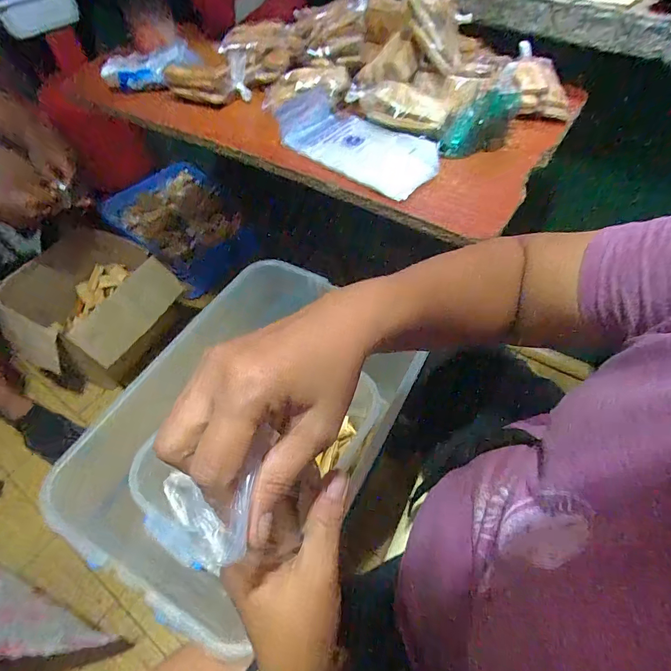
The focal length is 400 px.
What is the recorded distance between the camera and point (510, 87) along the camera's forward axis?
1.864 feet

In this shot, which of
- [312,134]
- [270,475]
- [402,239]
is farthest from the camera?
[312,134]

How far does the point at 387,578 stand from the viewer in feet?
1.490

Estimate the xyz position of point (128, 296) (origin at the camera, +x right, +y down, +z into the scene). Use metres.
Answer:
(-0.551, -0.101, 1.052)

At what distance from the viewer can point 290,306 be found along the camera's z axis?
2.300ft

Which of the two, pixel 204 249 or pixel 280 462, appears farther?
pixel 204 249

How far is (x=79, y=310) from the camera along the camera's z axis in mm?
1163

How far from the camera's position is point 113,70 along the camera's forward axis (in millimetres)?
640

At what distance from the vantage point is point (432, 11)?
0.511 m

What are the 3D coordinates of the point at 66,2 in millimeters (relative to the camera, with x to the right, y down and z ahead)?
(-788, -971, 1189)

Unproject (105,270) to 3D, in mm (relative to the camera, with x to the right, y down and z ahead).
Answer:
(-700, -194, 1207)

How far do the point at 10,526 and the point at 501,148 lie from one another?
49.66 inches

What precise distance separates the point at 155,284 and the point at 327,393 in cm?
104.1

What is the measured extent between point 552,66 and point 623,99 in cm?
10.9

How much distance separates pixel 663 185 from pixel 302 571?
729 millimetres

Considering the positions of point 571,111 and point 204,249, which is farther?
point 204,249

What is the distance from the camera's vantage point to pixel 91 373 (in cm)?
107.9

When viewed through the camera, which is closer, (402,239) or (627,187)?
(402,239)

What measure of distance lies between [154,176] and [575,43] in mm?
1433

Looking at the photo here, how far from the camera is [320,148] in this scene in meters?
0.527

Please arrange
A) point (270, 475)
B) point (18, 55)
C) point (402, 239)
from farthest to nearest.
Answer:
point (18, 55), point (402, 239), point (270, 475)

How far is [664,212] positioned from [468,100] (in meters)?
0.365

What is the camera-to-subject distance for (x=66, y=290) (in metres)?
1.195
